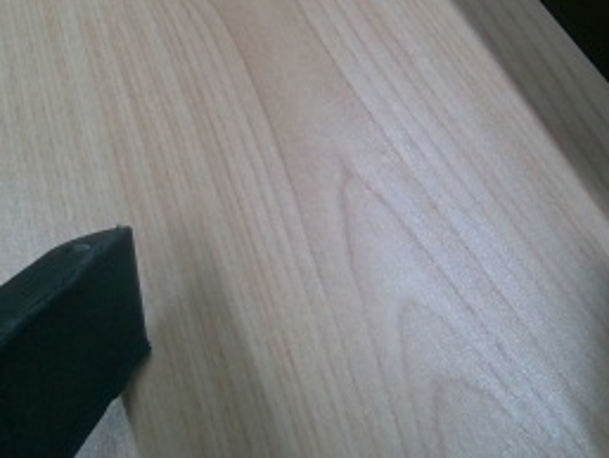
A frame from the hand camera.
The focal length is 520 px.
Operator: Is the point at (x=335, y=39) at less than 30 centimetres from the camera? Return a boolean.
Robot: True
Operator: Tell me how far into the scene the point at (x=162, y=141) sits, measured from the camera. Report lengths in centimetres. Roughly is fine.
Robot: About 13 centimetres.
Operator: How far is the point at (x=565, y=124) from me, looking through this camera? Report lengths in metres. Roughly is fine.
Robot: About 0.12 metres.
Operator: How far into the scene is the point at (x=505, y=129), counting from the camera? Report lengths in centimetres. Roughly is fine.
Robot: About 12 centimetres.
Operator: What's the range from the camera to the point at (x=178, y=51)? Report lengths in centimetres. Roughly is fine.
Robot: About 14 centimetres.
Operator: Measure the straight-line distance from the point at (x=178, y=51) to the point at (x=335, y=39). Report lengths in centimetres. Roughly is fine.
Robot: About 4 centimetres.
